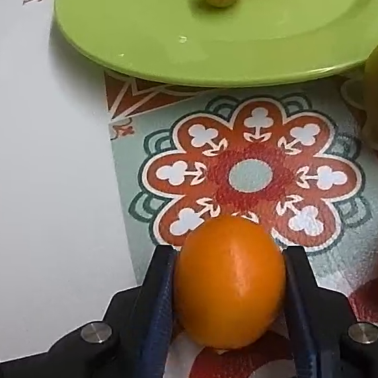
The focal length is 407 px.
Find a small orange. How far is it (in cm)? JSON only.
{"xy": [229, 282], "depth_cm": 9.7}
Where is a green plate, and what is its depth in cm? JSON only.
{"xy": [167, 30], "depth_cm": 19.6}
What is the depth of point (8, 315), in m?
0.123
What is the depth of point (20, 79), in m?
0.196
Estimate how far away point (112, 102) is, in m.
0.179
